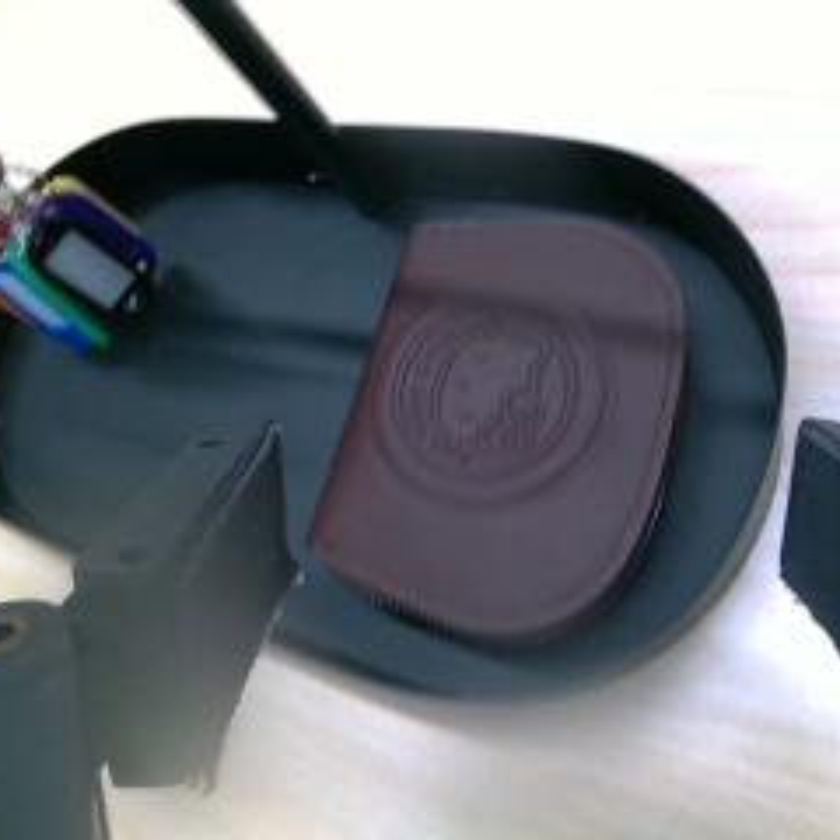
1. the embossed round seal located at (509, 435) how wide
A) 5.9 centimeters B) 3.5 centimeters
A
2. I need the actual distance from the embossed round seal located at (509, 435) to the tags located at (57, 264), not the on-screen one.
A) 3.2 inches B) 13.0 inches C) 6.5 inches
C
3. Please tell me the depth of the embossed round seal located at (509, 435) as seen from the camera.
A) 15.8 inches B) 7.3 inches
B
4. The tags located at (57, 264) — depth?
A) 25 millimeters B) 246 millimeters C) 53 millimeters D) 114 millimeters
B
